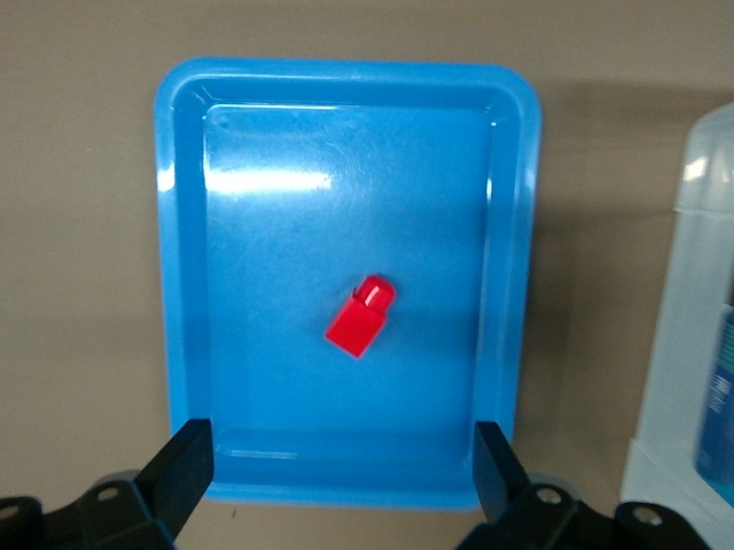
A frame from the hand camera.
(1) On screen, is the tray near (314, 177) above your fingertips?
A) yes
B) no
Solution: A)
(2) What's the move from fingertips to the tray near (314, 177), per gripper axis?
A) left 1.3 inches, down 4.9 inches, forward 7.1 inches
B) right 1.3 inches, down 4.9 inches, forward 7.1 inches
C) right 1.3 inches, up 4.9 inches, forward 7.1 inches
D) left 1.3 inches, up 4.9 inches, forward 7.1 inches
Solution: D)
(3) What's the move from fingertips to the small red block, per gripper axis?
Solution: right 0.1 inches, up 0.7 inches, forward 6.3 inches
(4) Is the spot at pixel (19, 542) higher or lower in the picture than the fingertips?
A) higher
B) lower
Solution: B)
